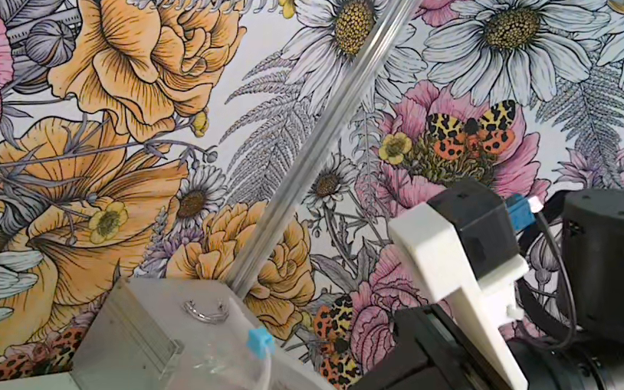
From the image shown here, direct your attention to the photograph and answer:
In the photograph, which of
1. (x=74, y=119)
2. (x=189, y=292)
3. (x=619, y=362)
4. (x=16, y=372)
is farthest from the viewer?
(x=189, y=292)

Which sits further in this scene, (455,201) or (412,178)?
(412,178)

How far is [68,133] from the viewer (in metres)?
0.645

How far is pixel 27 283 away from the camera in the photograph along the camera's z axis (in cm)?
72.3

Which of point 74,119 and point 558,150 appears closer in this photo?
point 74,119

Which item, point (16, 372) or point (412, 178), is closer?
point (16, 372)

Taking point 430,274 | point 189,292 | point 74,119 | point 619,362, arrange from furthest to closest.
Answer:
point 189,292, point 74,119, point 619,362, point 430,274

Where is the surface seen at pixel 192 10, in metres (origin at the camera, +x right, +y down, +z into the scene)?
(-0.155, -0.228, 0.672)

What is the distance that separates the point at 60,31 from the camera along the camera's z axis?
1.878 ft

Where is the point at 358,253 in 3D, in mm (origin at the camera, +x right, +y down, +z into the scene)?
(89, 97, 963)

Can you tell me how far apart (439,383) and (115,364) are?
685mm

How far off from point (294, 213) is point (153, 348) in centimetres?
36.4

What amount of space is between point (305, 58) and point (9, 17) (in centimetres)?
46.0

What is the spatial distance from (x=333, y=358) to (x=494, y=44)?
0.602m

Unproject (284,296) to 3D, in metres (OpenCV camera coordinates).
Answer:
(-0.049, 0.179, 1.029)

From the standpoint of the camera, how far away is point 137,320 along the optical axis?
810 millimetres

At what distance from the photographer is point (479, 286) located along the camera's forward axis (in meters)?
0.227

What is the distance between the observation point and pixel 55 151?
0.646m

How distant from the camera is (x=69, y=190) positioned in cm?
69.1

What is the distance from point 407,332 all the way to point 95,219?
22.91 inches

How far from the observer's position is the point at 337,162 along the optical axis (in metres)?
1.012

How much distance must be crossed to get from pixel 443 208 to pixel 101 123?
0.553 metres

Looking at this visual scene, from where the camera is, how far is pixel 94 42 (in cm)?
60.4
